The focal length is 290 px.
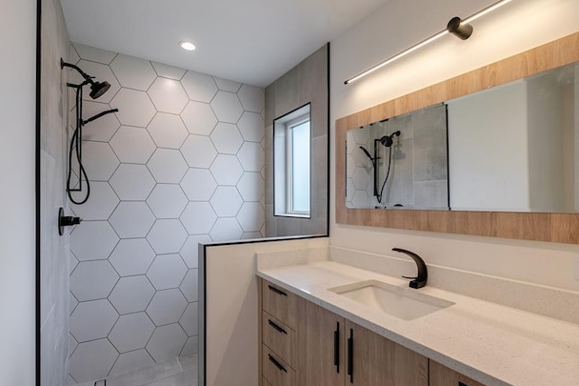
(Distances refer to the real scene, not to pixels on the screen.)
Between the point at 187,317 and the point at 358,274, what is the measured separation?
1.63 m

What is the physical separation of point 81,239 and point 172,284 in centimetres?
76

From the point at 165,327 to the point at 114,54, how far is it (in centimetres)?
223

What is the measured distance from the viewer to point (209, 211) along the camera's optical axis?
2.65 m

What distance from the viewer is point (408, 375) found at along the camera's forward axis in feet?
3.18

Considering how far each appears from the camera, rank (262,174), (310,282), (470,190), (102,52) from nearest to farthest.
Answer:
(470,190)
(310,282)
(102,52)
(262,174)

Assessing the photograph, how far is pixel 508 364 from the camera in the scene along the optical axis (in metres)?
0.77

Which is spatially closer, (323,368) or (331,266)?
(323,368)

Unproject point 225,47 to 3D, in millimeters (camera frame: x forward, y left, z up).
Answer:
(2228, 487, 1106)

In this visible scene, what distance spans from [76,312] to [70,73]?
173 cm

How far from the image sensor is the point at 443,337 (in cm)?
92

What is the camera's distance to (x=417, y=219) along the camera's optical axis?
1.54m

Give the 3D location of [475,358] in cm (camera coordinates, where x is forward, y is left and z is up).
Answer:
(80, -52, -47)

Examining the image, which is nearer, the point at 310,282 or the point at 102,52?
the point at 310,282

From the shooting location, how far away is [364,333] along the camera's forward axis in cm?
114

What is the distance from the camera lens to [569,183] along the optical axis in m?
1.03

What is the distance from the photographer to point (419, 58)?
1.55 m

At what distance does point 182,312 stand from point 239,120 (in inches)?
71.6

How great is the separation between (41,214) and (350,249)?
1.66 m

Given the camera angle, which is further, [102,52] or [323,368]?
[102,52]

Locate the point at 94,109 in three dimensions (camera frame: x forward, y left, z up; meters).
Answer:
(2.23, 1.47, 0.63)

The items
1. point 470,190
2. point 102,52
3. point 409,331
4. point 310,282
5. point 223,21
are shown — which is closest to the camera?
point 409,331

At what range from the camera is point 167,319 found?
2.43 meters
